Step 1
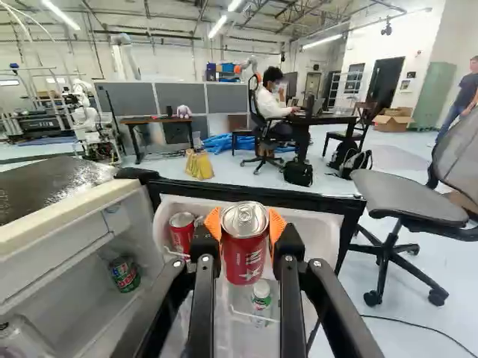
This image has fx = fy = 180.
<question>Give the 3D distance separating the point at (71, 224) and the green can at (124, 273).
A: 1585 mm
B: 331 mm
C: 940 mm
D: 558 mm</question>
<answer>B</answer>
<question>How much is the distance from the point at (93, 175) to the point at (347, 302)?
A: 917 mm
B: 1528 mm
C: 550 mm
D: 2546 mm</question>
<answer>C</answer>
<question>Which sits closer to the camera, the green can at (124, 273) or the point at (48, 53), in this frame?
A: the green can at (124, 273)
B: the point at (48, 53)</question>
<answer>A</answer>
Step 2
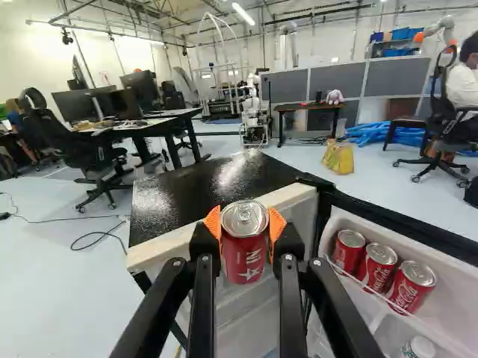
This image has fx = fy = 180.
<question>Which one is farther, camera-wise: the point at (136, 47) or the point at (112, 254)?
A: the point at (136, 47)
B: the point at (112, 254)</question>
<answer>A</answer>
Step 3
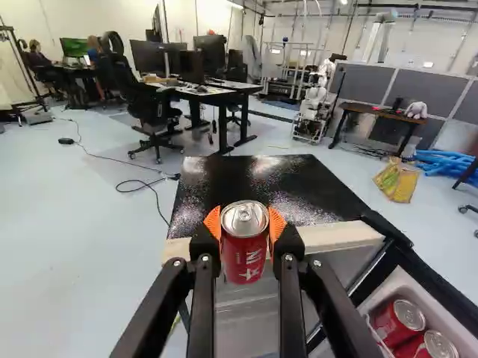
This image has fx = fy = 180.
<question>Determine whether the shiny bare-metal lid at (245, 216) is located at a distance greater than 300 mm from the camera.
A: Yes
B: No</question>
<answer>B</answer>
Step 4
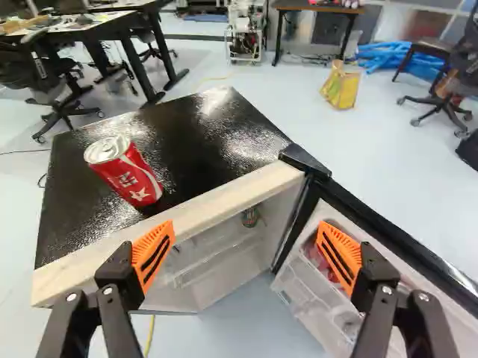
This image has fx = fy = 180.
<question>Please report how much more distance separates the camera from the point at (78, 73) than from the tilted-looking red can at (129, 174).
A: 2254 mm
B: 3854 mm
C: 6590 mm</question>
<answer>A</answer>
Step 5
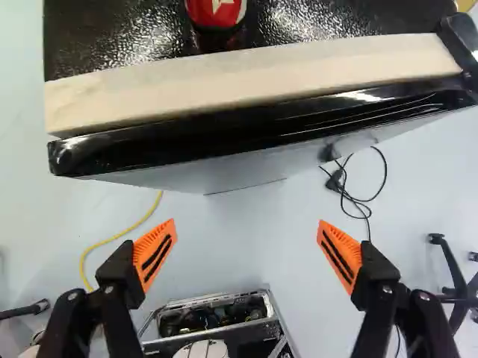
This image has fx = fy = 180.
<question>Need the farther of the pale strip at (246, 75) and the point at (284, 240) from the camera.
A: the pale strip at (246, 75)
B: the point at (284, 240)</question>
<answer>B</answer>
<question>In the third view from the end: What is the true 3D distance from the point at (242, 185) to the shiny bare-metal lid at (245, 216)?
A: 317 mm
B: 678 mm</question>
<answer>A</answer>
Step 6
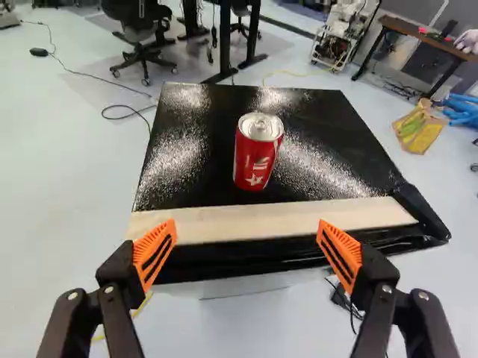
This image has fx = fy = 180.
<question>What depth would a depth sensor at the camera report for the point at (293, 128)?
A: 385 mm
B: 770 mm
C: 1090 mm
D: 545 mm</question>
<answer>A</answer>
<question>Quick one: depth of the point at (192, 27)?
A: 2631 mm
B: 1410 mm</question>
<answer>A</answer>
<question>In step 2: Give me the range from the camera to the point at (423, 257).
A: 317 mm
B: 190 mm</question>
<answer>A</answer>
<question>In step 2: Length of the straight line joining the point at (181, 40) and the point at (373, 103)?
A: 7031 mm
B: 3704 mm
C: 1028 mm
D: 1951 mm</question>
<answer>A</answer>
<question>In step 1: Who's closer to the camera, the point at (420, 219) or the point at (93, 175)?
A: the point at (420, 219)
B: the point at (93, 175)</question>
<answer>B</answer>
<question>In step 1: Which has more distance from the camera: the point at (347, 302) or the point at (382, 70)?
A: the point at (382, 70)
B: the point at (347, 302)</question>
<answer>A</answer>
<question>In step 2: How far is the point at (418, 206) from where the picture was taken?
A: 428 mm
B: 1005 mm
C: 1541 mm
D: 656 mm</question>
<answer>C</answer>
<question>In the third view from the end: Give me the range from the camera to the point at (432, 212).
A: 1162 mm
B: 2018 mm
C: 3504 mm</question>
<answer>A</answer>
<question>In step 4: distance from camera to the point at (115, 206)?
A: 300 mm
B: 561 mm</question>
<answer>A</answer>
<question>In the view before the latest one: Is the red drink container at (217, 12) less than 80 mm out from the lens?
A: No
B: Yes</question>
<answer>A</answer>
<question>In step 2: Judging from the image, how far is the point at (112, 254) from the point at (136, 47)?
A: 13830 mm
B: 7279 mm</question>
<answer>B</answer>
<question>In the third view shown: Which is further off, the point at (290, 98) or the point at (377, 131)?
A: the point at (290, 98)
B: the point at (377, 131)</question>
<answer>A</answer>
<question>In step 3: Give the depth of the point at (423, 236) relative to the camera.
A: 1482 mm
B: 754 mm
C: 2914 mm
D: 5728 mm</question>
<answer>A</answer>
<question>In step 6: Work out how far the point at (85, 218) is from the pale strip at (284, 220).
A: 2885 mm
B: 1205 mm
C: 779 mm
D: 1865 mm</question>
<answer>B</answer>
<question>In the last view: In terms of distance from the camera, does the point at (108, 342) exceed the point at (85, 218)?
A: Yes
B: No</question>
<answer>B</answer>
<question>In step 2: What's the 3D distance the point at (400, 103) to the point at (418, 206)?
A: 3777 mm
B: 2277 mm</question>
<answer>B</answer>
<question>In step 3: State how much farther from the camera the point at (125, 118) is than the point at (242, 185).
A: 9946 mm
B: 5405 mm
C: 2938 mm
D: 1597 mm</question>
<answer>C</answer>
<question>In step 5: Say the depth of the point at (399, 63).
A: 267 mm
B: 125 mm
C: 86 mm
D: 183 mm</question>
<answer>D</answer>
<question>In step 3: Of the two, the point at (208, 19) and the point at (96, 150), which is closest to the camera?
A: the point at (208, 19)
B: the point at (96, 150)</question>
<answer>B</answer>
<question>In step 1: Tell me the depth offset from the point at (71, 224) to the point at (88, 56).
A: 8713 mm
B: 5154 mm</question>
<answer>B</answer>
